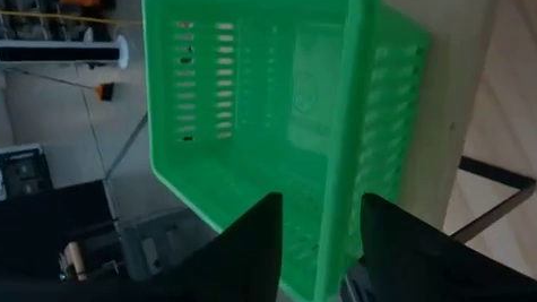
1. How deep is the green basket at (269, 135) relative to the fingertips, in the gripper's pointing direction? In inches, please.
4.7
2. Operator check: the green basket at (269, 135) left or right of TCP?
left
